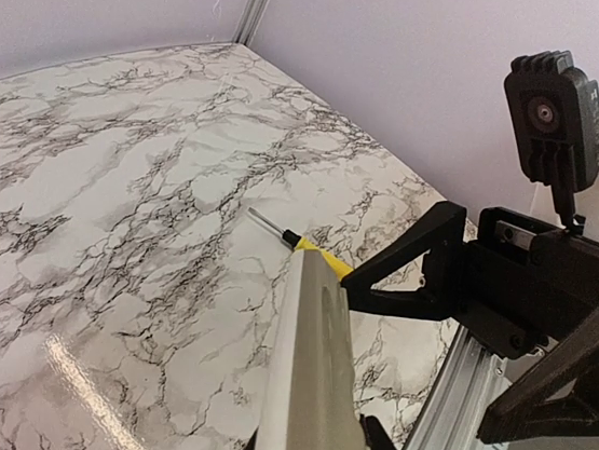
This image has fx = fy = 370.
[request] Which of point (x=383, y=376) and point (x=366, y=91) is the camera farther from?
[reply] point (x=366, y=91)
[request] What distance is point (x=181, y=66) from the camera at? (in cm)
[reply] 60.4 centimetres
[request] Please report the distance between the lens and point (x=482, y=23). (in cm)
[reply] 52.7 centimetres
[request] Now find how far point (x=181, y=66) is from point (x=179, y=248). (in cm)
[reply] 41.7 centimetres
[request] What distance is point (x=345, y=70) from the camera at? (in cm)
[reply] 71.6 centimetres
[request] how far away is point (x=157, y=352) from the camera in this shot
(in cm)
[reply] 26.9 centimetres
